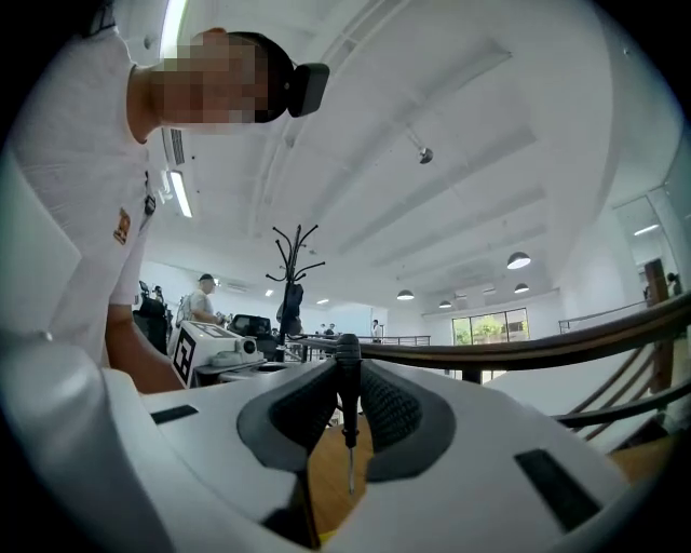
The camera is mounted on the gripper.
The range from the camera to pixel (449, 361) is 0.4 meters.
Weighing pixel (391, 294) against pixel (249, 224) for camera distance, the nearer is pixel (249, 224).
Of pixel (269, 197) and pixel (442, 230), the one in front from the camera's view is pixel (269, 197).
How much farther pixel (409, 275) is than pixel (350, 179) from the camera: 3.6 meters.
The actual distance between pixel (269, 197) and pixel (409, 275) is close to 5.7 meters.
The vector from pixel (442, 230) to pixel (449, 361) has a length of 4.6 meters.
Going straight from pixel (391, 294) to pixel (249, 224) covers 5.9 meters.
